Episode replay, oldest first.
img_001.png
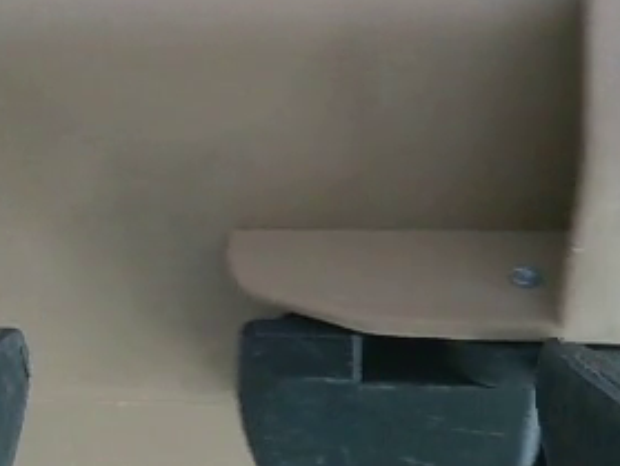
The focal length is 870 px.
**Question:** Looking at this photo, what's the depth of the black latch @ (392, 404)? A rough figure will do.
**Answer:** The black latch @ (392, 404) sits about 7 inches away.

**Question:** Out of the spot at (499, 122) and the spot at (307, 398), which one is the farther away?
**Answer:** It would be the spot at (307, 398).

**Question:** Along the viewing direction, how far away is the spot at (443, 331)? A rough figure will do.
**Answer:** I'd say 6 inches.

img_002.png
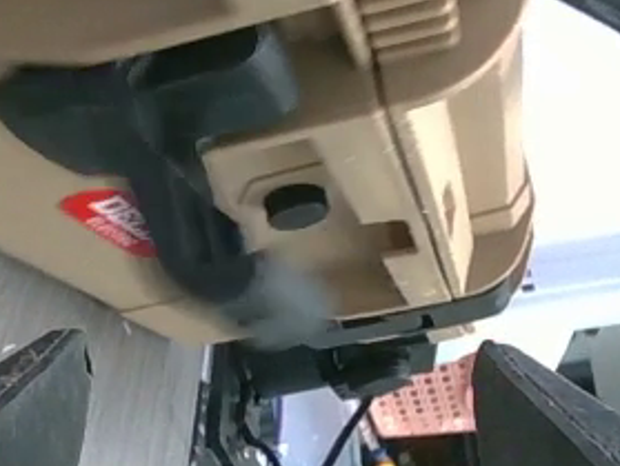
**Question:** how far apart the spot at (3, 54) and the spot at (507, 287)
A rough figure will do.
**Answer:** 12 inches or so.

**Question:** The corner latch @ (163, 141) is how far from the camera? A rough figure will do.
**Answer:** Roughly 8 inches.

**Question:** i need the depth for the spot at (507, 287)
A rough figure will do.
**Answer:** Somewhere near 17 inches.

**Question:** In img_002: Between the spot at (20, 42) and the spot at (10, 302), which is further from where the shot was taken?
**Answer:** It's the spot at (10, 302).

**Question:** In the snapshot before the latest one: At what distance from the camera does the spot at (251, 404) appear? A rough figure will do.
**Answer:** The depth is 7 inches.

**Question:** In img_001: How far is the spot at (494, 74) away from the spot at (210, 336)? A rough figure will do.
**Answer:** Straight line: 3 inches.

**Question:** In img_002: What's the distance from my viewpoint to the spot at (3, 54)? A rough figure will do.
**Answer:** Close to 7 inches.

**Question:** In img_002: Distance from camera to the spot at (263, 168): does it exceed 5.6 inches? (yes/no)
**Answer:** yes

